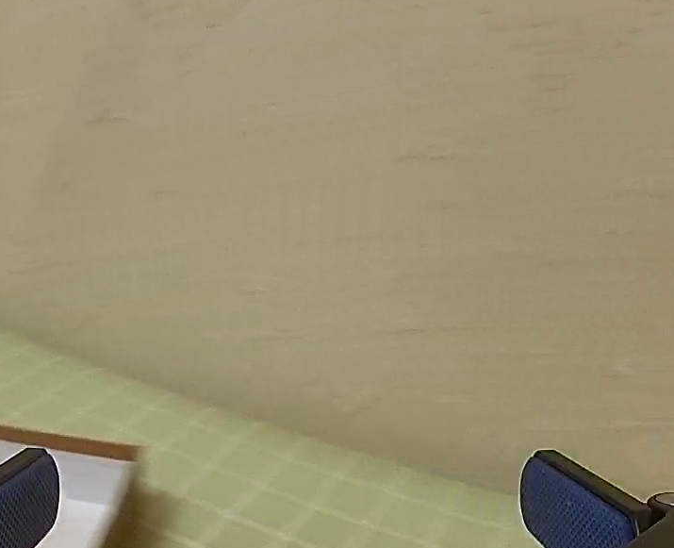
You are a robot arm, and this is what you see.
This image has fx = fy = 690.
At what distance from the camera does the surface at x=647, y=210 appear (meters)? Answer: 0.391 m
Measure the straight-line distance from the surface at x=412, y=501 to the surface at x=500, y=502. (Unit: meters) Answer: 0.058 m
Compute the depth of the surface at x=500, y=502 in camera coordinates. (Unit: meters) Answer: 0.429 m
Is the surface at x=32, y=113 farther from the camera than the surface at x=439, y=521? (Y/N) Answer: Y
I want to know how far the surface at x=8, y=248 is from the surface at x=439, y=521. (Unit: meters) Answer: 0.466 m
